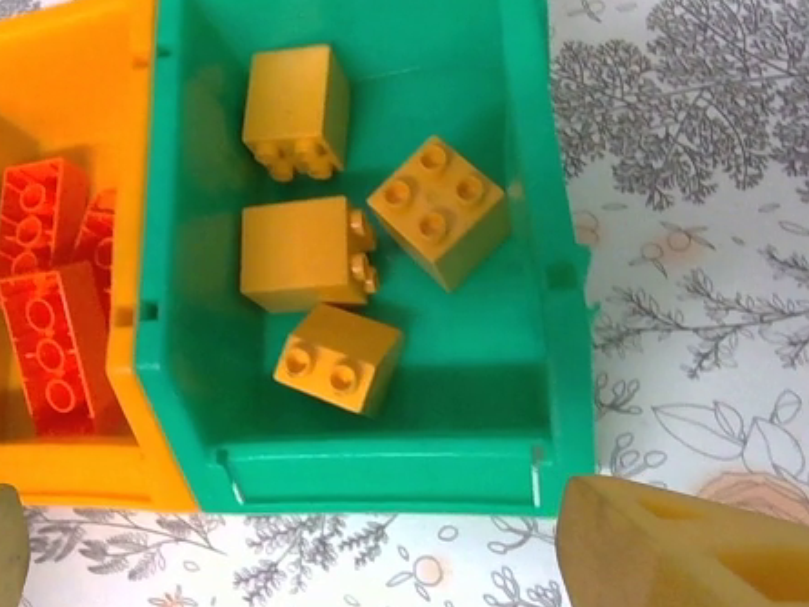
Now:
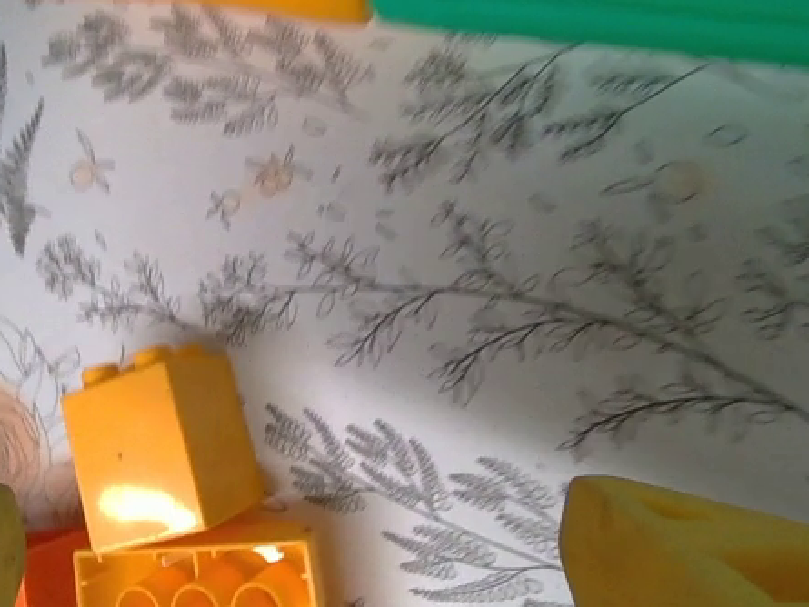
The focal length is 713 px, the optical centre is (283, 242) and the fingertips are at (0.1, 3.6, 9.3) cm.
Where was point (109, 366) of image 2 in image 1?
out of view
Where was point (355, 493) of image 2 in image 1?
out of view
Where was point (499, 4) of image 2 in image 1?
[276, 504]
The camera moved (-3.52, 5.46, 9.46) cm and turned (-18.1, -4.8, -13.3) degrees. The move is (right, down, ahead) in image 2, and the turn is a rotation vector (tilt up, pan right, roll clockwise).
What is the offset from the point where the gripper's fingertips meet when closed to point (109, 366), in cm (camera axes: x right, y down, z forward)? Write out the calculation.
In image 1: out of view, so can't triangulate
Depth by eye ≈ 17.5 cm
Right of the camera = (x − centre x) × depth / focal length = (109 − 283) × 17.5 / 713 = -4.3 cm
Down from the camera = (y − centre y) × depth / focal length = (366 − 242) × 17.5 / 713 = 3.0 cm
Offset = (right, down, depth) − fingertips = (-4.3, 3.0, 17.5) − (0.1, 3.6, 9.3) = (-4.4, -0.6, 8.2) cm
Would the fingertips close on that exact spot? no
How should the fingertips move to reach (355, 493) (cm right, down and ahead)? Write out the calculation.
In image 1: out of view, so can't triangulate
Depth by eye ≈ 17.4 cm
Right of the camera = (x − centre x) × depth / focal length = (355 − 283) × 17.4 / 713 = 1.8 cm
Down from the camera = (y − centre y) × depth / focal length = (493 − 242) × 17.4 / 713 = 6.1 cm
Offset = (right, down, depth) − fingertips = (1.8, 6.1, 17.4) − (0.1, 3.6, 9.3) = (1.7, 2.5, 8.1) cm
Would the fingertips close on that exact spot? no
